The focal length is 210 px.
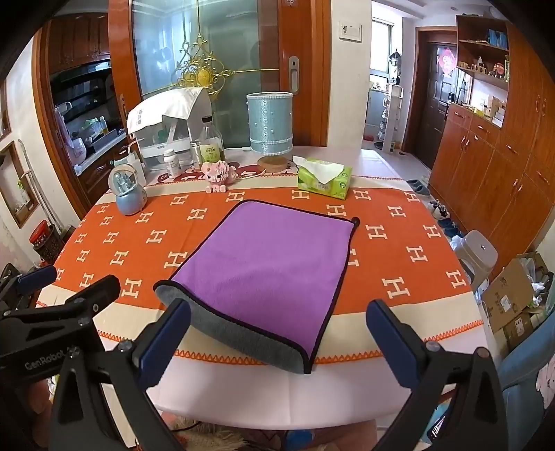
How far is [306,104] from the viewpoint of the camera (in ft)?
2.317

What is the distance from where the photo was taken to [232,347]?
0.276m

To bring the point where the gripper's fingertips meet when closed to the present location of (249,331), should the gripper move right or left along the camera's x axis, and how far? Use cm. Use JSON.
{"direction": "left", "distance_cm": 4.2}

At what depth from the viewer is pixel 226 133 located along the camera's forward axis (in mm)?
821

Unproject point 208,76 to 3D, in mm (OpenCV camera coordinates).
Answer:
(-274, -635, 620)

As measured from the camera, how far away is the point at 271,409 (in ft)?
0.718

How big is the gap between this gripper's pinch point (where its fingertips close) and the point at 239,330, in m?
0.193

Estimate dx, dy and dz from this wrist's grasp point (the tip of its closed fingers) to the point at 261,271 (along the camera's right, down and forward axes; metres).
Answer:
(-0.031, 0.024, 0.251)

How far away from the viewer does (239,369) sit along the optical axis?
0.262 meters

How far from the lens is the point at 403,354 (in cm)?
7.1

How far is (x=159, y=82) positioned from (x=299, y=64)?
585mm

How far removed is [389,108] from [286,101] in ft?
9.009

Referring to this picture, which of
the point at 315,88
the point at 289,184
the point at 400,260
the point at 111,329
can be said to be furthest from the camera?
the point at 315,88

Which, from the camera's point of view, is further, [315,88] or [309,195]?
[315,88]

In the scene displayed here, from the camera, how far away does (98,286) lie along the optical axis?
0.099 metres

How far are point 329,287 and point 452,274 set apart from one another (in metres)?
0.298

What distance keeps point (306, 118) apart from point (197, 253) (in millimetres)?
668

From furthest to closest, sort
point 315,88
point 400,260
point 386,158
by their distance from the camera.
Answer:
point 386,158 → point 315,88 → point 400,260

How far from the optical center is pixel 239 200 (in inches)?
21.65

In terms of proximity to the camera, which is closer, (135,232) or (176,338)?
(176,338)

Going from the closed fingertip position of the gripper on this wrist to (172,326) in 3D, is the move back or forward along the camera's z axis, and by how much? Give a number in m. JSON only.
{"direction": "back", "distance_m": 0.039}

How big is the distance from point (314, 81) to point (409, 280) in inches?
29.06

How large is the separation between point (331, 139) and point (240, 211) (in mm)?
557

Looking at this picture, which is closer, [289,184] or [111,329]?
[111,329]

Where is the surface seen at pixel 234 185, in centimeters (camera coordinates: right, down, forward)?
(-12.9, -15.5, 60.3)

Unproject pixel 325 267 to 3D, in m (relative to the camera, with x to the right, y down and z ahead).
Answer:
(0.086, 0.055, 0.381)

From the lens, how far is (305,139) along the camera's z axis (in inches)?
31.85
